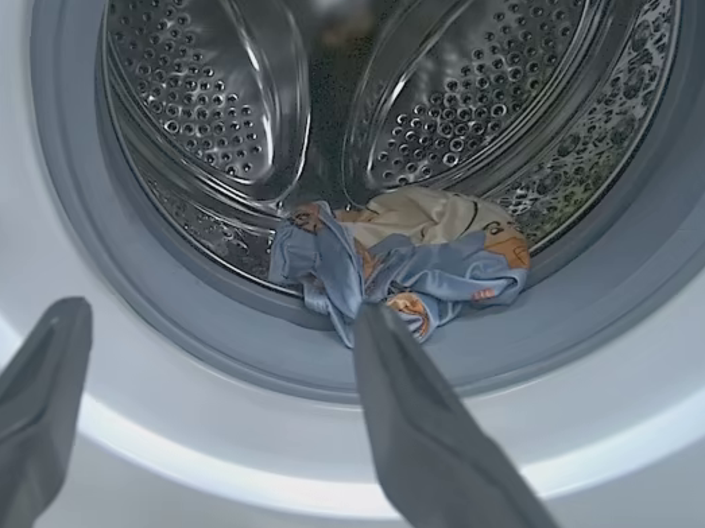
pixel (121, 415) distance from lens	39.6 cm.
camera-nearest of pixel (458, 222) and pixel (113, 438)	Pixel (113, 438).
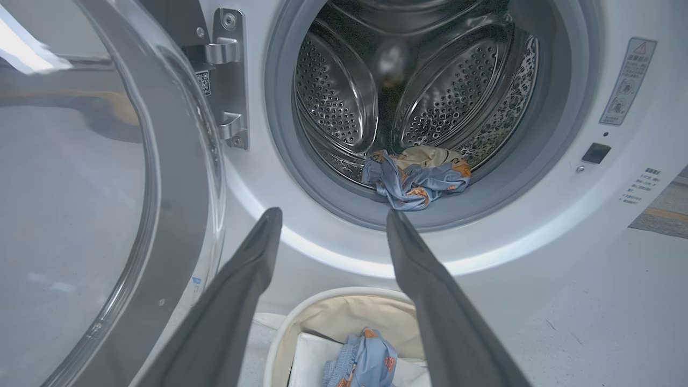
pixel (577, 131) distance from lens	27.5 cm.
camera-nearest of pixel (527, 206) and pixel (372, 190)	Pixel (527, 206).
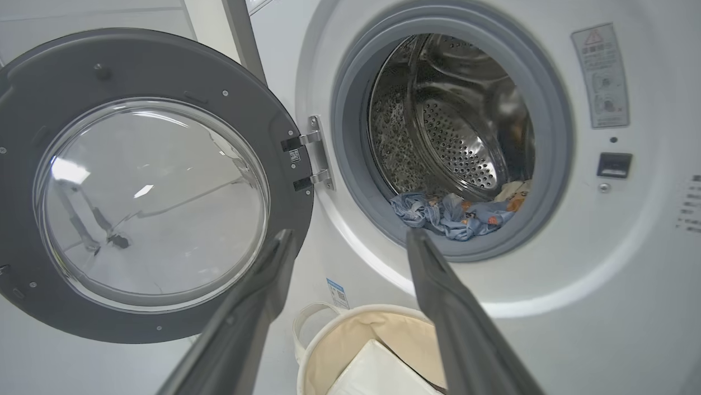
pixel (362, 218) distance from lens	52.5 cm.
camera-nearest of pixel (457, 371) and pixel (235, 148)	Pixel (457, 371).
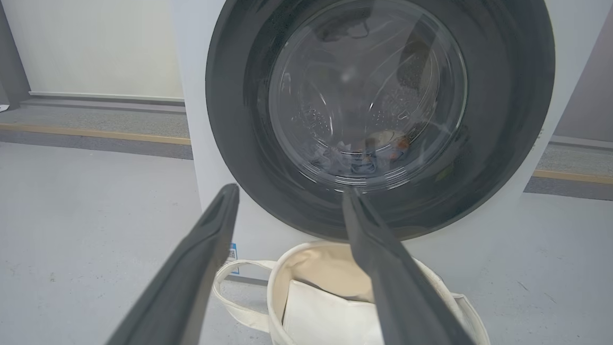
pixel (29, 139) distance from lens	139.4 cm.
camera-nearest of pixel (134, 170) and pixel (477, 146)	Pixel (477, 146).
